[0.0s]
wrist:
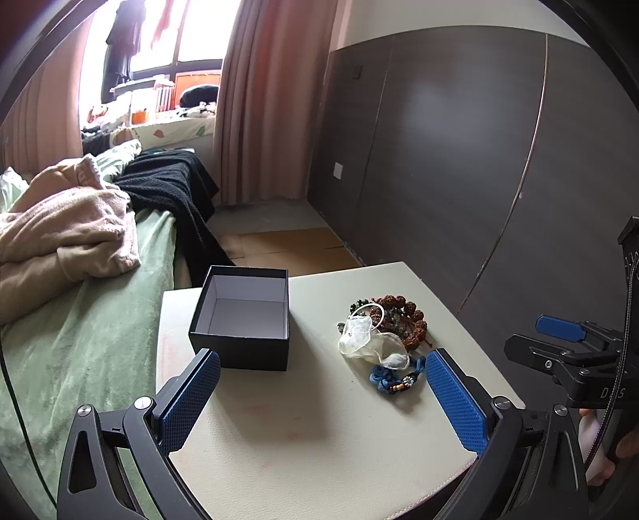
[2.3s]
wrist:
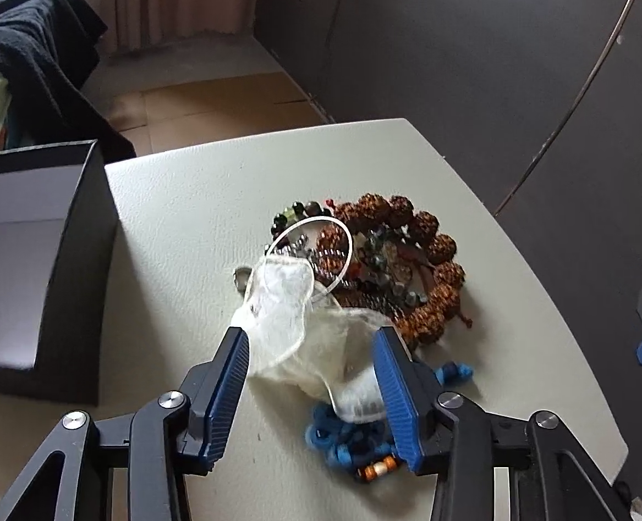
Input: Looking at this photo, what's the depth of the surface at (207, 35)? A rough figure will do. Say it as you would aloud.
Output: forty-eight inches
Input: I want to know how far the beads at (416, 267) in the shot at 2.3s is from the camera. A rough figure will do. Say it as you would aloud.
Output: eight inches
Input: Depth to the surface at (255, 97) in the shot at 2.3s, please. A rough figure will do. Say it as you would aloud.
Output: forty-one inches
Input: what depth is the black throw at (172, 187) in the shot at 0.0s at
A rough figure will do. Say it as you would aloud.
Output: twenty-three inches
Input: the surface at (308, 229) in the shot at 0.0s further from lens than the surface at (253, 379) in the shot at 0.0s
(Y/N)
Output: Y
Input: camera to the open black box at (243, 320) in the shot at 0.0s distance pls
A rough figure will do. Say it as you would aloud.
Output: twelve inches
